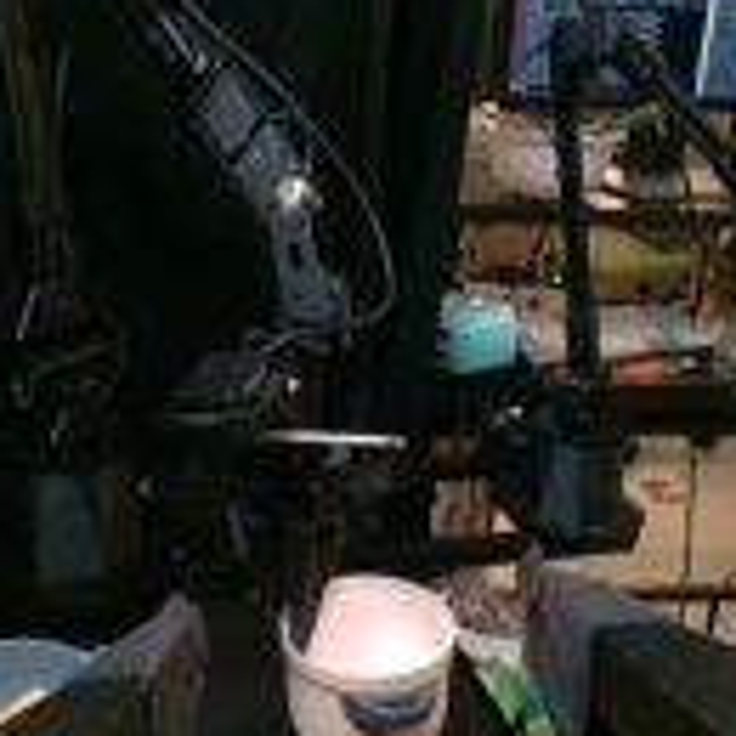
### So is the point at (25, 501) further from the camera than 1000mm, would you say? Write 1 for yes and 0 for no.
0

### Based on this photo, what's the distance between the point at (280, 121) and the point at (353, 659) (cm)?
28.1cm

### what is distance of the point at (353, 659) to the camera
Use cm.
62.1cm

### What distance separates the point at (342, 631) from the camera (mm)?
634mm

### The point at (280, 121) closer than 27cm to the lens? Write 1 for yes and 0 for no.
0

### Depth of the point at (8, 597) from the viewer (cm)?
62.0cm

